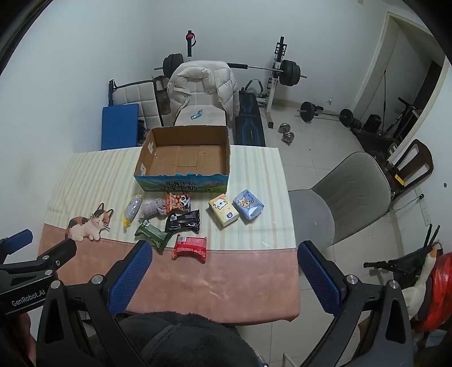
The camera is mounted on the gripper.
> What is the length of the yellow tissue pack @ x=224, y=209 at its widest or tallest, whichever is longer? Tell me briefly.
It comes to about 10.1 cm.
> Work out how far the orange panda packet @ x=177, y=202 is from the camera's viewpoint. Tell me briefly.
It's about 58.2 cm away.
> Let's figure out how wide the yellow tissue pack @ x=224, y=209 is. Tell me briefly.
Approximately 6.5 cm.
> Depth-wise, the grey chair or the purple cloth: which comes first? Tell me briefly.
The purple cloth is nearer.
> What is the distance between the camera and the silver-yellow pouch? Tell me briefly.
The camera is 57.0 cm from the silver-yellow pouch.
> Measure the width of the blue tissue pack @ x=249, y=204 from the image. Tell me briefly.
It's about 10.4 cm across.
